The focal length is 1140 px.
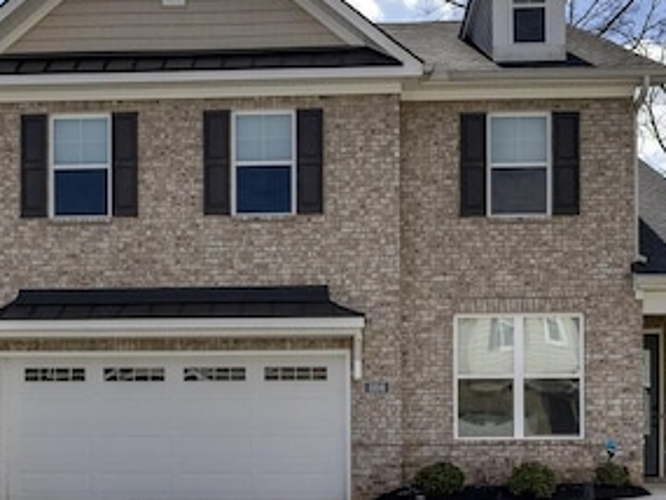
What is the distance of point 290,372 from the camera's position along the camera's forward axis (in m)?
15.7

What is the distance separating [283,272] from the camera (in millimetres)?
15524

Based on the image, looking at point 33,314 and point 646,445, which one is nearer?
point 33,314

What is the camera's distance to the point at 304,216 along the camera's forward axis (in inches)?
610

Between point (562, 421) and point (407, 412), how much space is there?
2105mm

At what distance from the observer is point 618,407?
51.7 ft

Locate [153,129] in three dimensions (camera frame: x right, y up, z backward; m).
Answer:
(-2.48, 1.66, -15.62)

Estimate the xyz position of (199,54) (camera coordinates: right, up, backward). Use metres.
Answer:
(-1.84, 2.70, -15.65)

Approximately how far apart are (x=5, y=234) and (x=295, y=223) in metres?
4.00

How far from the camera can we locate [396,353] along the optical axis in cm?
1551

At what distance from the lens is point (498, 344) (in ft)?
52.2

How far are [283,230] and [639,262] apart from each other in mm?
4902

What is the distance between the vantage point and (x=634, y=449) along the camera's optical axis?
51.8 feet

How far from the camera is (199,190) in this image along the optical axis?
1556cm

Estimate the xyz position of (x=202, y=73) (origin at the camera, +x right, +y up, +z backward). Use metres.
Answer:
(-1.76, 2.37, -15.19)

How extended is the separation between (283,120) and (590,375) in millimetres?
5429

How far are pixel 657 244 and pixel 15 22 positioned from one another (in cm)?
970

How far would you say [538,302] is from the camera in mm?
15797

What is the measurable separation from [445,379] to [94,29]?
6879 millimetres
